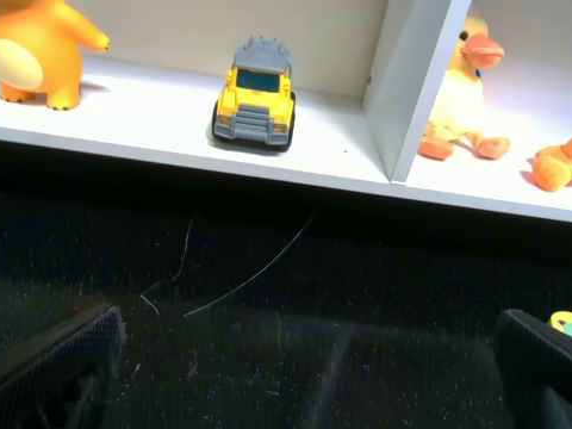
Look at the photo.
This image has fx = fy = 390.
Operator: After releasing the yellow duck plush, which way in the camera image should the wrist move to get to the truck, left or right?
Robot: left
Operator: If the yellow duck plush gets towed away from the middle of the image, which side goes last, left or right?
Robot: left
